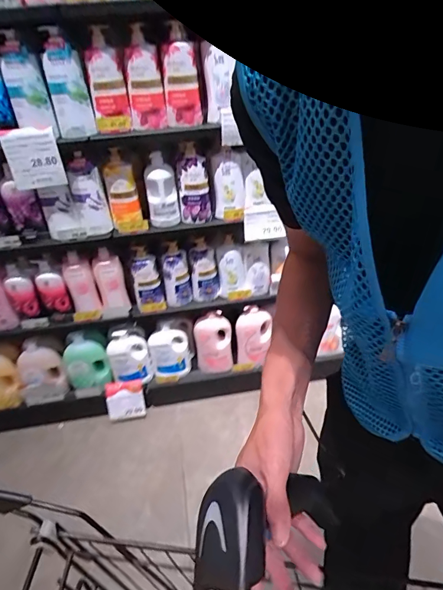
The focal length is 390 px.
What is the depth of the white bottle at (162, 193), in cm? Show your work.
Edge pixels: (156, 150), (166, 227)
Real span ≈ 25.0 cm
Span in the image = sqrt((166 - 156)^2 + (227 - 150)^2) = 78 px
Distance from the camera = focal length * real span / span in the image = 390 * 25.0 / 78 = 125.0 cm
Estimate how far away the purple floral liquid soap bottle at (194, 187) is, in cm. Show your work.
Edge pixels: (188, 142), (198, 224)
Real span ≈ 26.9 cm
Span in the image = sqrt((198 - 188)^2 + (224 - 142)^2) = 83 px
Distance from the camera = focal length * real span / span in the image = 390 * 26.9 / 83 = 126.4 cm
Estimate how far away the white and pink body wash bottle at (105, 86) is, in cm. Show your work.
Edge pixels: (95, 26), (116, 132)
Real span ≈ 29.4 cm
Span in the image = sqrt((116 - 95)^2 + (132 - 26)^2) = 108 px
Distance from the camera = focal length * real span / span in the image = 390 * 29.4 / 108 = 106.2 cm
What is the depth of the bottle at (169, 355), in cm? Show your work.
Edge pixels: (166, 326), (166, 379)
Real span ≈ 21.8 cm
Span in the image = 379 - 326 = 53 px
Distance from the camera = focal length * real span / span in the image = 390 * 21.8 / 53 = 160.4 cm
